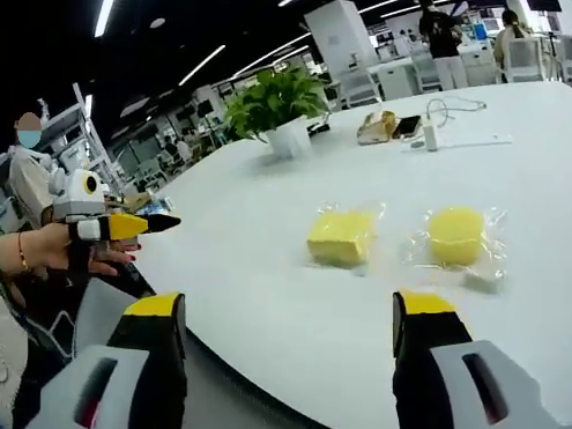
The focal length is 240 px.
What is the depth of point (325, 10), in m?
4.474
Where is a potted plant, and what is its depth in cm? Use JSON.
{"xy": [275, 106], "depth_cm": 72.2}
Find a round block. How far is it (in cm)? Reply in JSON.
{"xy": [457, 234], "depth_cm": 23.6}
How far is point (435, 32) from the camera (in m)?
1.927
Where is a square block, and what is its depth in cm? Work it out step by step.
Position in the image: (340, 237)
Edges: (307, 238), (373, 238)
Span in the image = 373 − 307 = 66 px
True span ≈ 9.9 cm
Depth = focal length × true span / span in the image = 240 × 9.9 / 66 = 36.0 cm
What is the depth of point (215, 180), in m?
1.114
